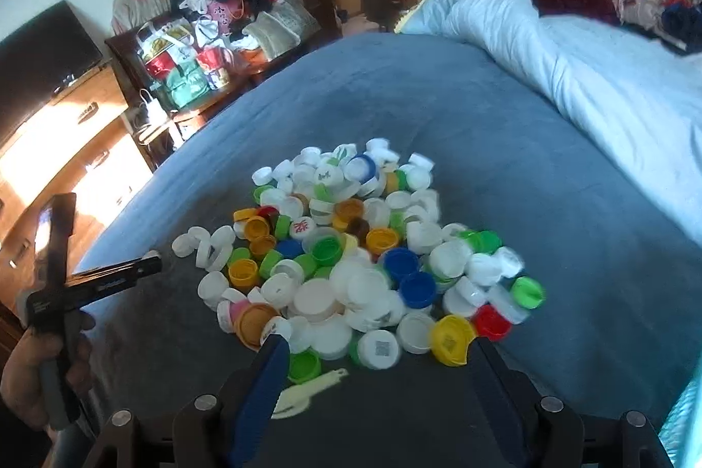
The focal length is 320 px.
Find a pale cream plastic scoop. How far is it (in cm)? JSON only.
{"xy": [306, 387], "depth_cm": 22.0}
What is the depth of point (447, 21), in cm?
86.3
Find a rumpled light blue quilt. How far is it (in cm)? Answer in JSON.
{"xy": [587, 73], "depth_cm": 45.4}
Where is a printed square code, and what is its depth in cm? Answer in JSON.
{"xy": [380, 349], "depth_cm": 22.8}
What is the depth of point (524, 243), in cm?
30.9
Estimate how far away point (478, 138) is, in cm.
45.3
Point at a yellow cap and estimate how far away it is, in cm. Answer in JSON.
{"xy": [452, 339], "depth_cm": 23.2}
